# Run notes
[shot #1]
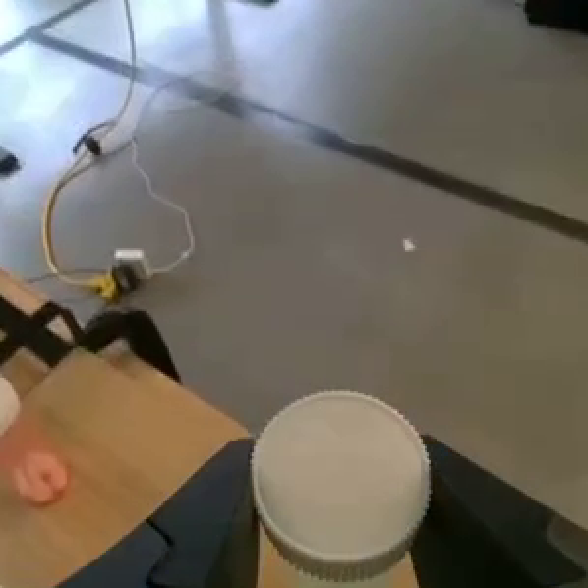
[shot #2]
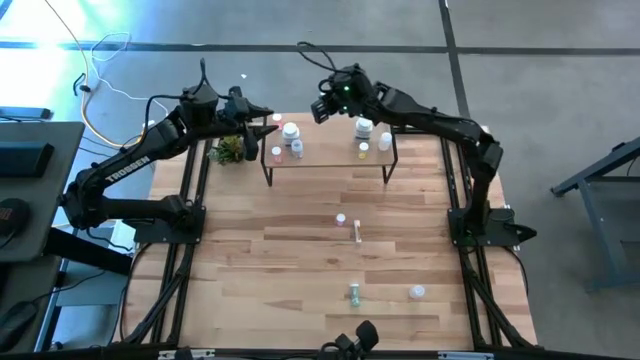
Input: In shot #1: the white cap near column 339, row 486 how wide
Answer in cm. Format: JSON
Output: {"estimate_cm": 2.4}
